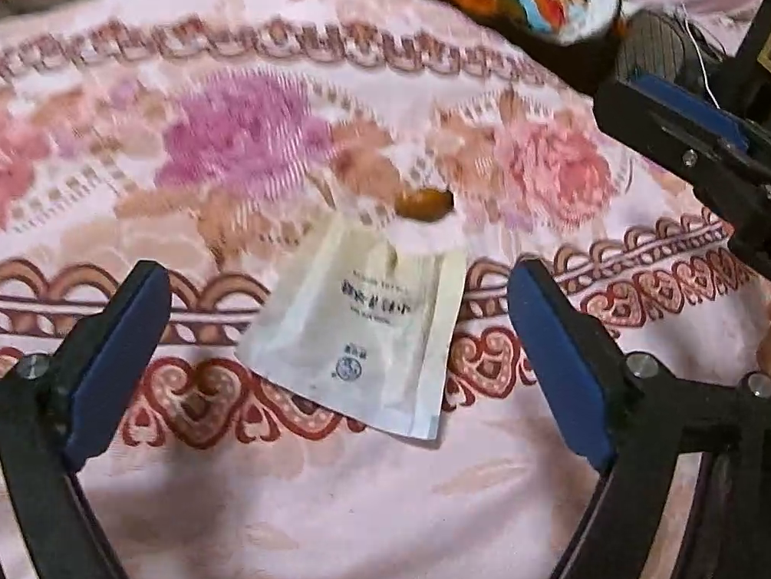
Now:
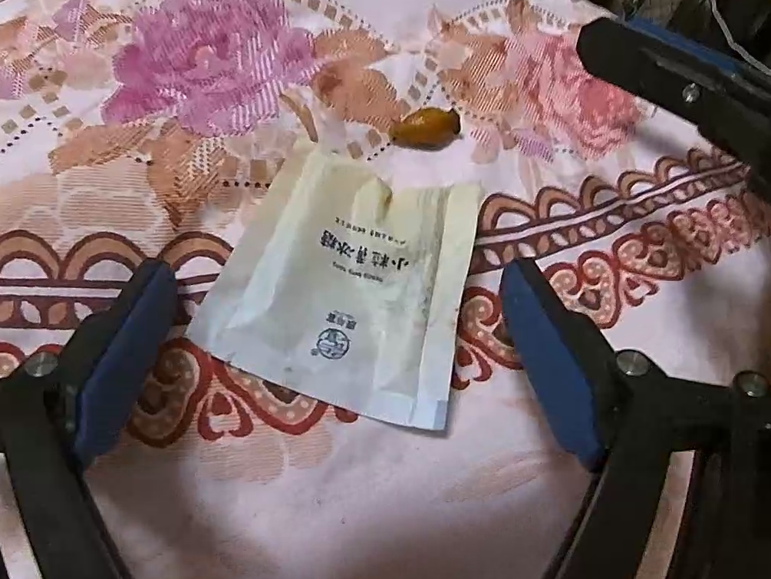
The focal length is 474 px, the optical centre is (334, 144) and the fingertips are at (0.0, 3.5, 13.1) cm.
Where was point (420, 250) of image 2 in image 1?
[420, 300]
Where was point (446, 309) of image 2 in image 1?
[439, 346]
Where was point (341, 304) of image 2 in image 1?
[355, 338]
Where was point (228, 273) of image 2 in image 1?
[267, 310]
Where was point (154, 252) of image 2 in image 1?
[202, 285]
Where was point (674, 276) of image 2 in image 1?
[636, 324]
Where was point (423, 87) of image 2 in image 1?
[423, 171]
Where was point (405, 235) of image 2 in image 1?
[409, 287]
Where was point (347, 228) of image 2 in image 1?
[362, 280]
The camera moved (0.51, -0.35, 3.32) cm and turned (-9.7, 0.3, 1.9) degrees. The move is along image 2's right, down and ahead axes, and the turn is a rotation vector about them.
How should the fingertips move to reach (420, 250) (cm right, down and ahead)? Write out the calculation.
Same point in image 1: (420, 300)
Lens distortion: too large to triangulate
Estimated depth ≈ 11.9 cm
Right of the camera = (x - centre x) * depth / focal length = (420 - 334) * 11.9 / 474 = 2.2 cm
Down from the camera = (y - centre y) * depth / focal length = (250 - 144) * 11.9 / 474 = 2.7 cm
Offset = (right, down, depth) - fingertips = (2.2, 2.7, 11.9) - (0.0, 3.5, 13.1) = (2.2, -0.8, -1.2) cm
Between the fingers? maybe
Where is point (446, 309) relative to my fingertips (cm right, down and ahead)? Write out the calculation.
Same point in image 1: (439, 346)
Lens distortion: too large to triangulate
Estimated depth ≈ 11.1 cm
Right of the camera ≈ 2.8 cm
Down from the camera ≈ 4.1 cm
Offset = (right, down, depth) - fingertips = (2.8, 4.1, 11.1) - (0.0, 3.5, 13.1) = (2.8, 0.6, -2.0) cm
Between the fingers? maybe
